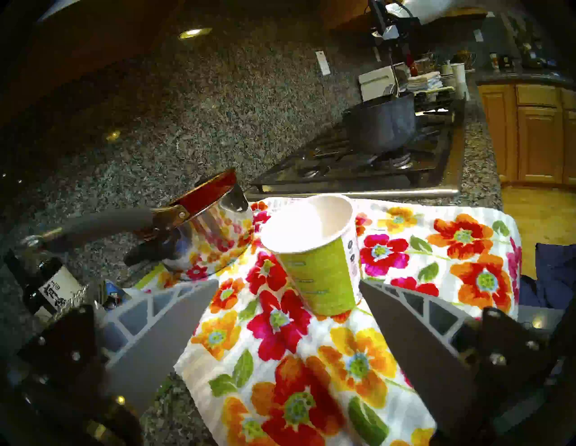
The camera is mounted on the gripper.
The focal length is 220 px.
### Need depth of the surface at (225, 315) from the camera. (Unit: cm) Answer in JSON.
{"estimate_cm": 25.8}

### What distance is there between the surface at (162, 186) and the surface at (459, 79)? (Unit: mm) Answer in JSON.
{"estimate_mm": 1553}

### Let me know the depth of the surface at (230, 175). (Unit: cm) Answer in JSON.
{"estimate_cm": 33.4}

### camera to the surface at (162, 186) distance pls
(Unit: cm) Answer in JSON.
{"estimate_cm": 51.9}

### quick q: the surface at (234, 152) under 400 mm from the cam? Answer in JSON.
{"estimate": false}

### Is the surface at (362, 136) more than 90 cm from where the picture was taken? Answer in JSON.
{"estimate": false}

